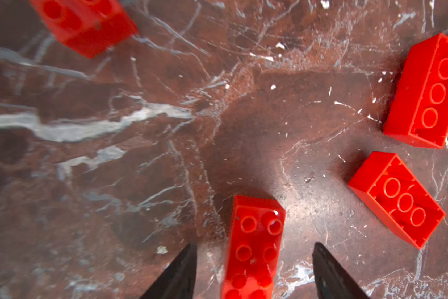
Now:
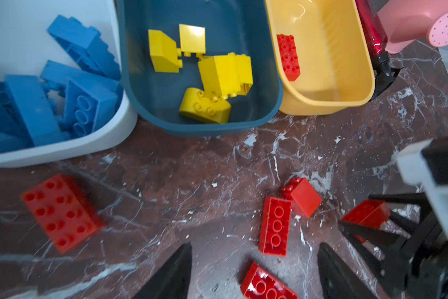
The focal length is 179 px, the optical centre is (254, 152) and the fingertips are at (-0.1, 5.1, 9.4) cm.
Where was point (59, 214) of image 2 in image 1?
out of view
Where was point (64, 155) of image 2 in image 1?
out of view
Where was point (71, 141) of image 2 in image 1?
out of view
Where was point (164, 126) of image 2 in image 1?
out of view
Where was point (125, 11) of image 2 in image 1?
out of view
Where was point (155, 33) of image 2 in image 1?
out of view
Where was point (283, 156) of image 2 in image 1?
out of view
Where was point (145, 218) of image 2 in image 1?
[205, 36]
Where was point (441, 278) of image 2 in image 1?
out of view
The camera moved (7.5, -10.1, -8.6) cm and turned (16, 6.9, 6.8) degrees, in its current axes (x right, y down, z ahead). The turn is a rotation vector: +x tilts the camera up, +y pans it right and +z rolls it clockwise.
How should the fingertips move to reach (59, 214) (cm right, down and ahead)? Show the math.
Match in image 1: out of view, so can't triangulate
Depth by eye ≈ 16.9 cm
Right of the camera ≈ -18.4 cm
Down from the camera ≈ 5.5 cm
From the fingertips = (right, down, depth) - fingertips = (-18.4, 5.5, 16.9) - (-0.1, 5.1, 9.4) = (-18.3, 0.4, 7.5) cm
Between the fingers? no
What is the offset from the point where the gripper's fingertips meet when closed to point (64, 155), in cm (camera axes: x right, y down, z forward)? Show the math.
Match in image 1: out of view, so can't triangulate
Depth by eye ≈ 17.0 cm
Right of the camera = (x - centre x) · depth / focal length = (64 - 254) · 17.0 / 179 = -18.0 cm
Down from the camera = (y - centre y) · depth / focal length = (155 - 152) · 17.0 / 179 = 0.3 cm
From the fingertips = (right, down, depth) - fingertips = (-18.0, 0.3, 17.0) - (-0.1, 5.1, 9.4) = (-17.9, -4.8, 7.6) cm
Between the fingers? no
